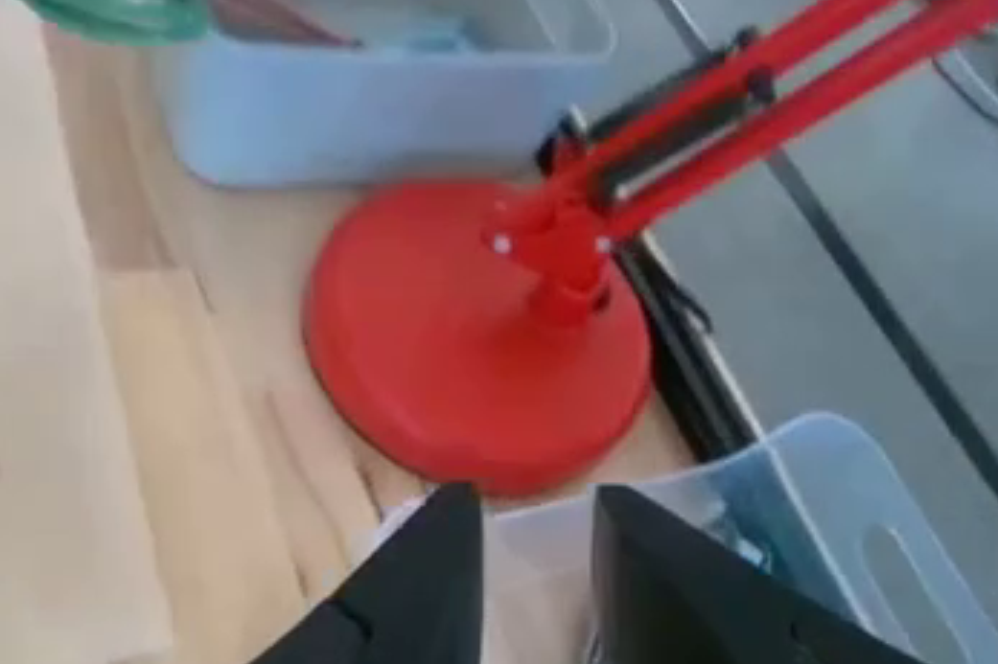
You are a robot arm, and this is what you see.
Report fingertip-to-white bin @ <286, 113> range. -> approximately 0.302 meters
